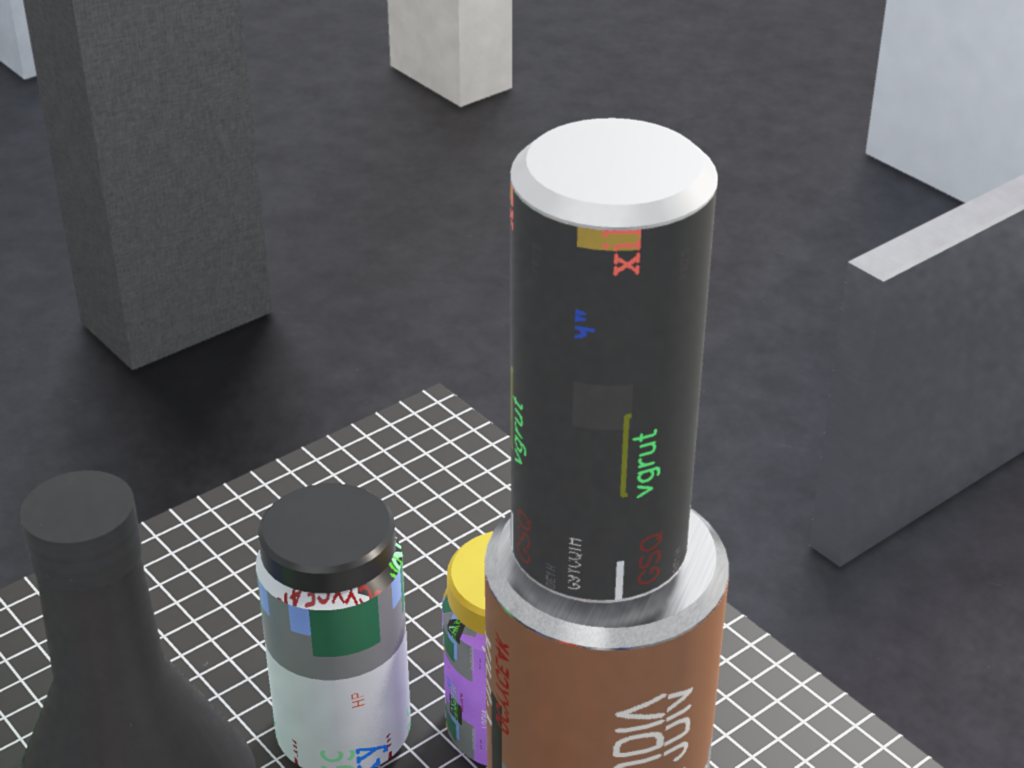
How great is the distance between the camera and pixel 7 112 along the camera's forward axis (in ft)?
10.413

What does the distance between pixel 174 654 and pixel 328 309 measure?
1835mm

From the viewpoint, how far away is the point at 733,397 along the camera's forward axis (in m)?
2.466

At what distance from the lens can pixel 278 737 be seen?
776mm

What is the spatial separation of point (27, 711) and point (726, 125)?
2.489 metres

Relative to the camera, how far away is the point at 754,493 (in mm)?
2294

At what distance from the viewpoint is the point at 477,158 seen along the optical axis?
3.033 m

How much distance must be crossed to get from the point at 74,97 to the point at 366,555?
1.730 meters

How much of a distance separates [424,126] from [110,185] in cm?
90.4

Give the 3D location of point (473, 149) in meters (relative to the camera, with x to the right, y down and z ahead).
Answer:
(-0.069, -0.418, 3.060)

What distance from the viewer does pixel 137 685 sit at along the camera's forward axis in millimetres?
486

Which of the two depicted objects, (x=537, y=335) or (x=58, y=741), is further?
(x=58, y=741)

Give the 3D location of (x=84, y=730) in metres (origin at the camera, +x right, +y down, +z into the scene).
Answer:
(-0.122, 0.099, 0.488)

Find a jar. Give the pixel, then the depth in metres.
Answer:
[334, 626], 0.711 metres

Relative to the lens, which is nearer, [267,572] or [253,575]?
[267,572]

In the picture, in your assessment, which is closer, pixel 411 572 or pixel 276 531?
pixel 276 531

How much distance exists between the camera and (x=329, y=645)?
717 mm

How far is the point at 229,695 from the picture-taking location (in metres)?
0.812
